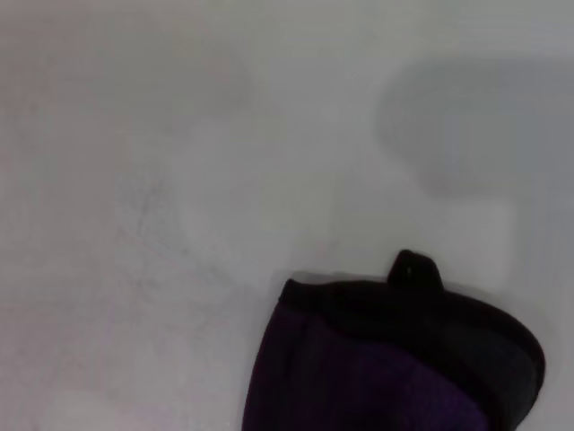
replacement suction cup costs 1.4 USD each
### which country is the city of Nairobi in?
Nairobi is in Kenya.

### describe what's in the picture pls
A dark purple fabric item with black trim and a small black loop is partly in view at the bottom, against a pale grey surface with soft shadows.

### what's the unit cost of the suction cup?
1.4 USD

### distance from the point at (179, 180) to pixel (405, 259)?
Around 0.092 m.

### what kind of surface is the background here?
plain pale grey surface

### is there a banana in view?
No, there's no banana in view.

